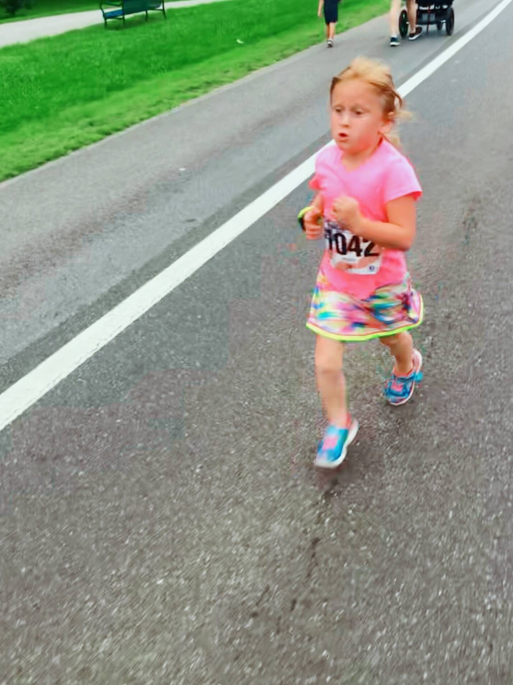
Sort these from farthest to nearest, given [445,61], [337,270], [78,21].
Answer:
1. [78,21]
2. [445,61]
3. [337,270]

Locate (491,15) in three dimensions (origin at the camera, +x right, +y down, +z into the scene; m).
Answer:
(4.94, -6.86, 17.65)

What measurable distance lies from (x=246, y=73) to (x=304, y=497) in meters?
10.5

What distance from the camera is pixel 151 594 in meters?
2.66

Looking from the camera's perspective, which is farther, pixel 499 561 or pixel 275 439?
pixel 275 439

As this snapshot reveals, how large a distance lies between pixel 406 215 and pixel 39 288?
2925 millimetres

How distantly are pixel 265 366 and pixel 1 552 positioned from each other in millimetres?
1599

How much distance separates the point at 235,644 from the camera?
8.05 ft

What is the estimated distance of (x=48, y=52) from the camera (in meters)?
16.1

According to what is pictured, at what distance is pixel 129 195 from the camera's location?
6.99 m

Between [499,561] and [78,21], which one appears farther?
[78,21]

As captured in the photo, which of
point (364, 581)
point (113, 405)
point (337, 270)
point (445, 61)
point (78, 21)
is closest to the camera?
point (364, 581)

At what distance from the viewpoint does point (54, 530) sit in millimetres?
2981

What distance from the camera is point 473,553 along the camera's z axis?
2746 mm

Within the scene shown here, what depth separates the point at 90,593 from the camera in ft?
8.80

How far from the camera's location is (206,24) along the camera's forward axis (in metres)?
18.5

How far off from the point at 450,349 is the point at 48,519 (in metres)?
2.12

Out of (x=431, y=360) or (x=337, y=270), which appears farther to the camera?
(x=431, y=360)

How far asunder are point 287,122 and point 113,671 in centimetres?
758

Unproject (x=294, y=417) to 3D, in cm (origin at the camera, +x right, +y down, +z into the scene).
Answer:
(17, 33, 361)

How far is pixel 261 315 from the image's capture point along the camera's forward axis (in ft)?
15.1

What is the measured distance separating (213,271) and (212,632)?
9.84ft

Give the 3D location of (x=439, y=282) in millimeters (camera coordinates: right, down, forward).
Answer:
(1081, -356, 4928)
